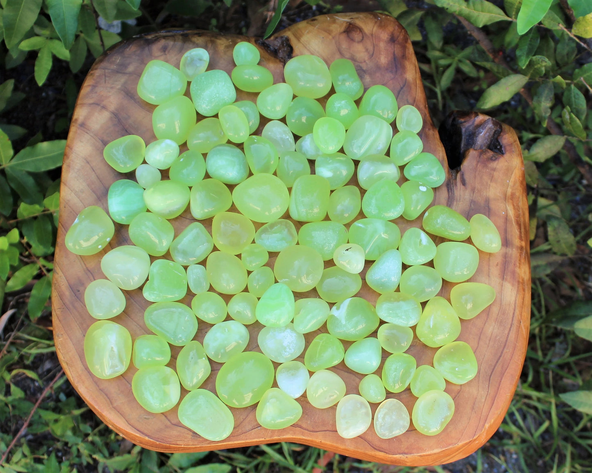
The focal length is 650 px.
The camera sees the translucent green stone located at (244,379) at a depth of 13 inches.
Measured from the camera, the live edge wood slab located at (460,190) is 14 inches away.
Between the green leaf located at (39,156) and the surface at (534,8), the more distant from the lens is the green leaf located at (39,156).
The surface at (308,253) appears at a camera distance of 13 inches.
